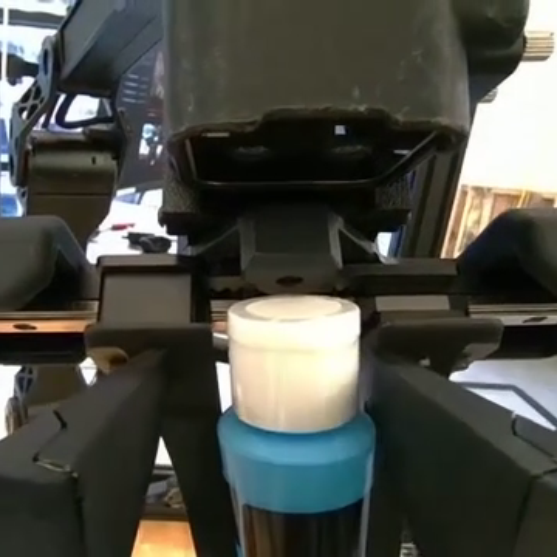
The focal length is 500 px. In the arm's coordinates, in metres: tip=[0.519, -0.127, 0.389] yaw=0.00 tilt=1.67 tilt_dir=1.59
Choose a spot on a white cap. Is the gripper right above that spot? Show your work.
White cap: at (294, 333)
Spot straight below the gripper: (264, 370)
Gap right in the picture ~ 0.002 m
Gap up in the picture ~ -0.016 m (as if seen from straight overhead; perspective puts the point's pixel above the landing spot)
Picture right, in the arm's axes = (cos(yaw), sin(yaw)) = (cos(0.00), sin(0.00)) = (1.000, 0.000)
Picture up, in the arm's axes = (-sin(yaw), cos(yaw)) = (0.000, 1.000)
Move = gap right * picture right + gap up * picture up = 0.002 * (1.000, 0.000) + (-0.016) * (0.000, 1.000) = (0.002, -0.016) m
Target = tip + move = (0.519, -0.127) + (0.002, -0.016) = (0.521, -0.143) m
Length of the move = sqrt(0.002**2 + (-0.016)**2) = 0.016 m
Lined up (within 0.02 m)? 0.016 < 0.02, so yes
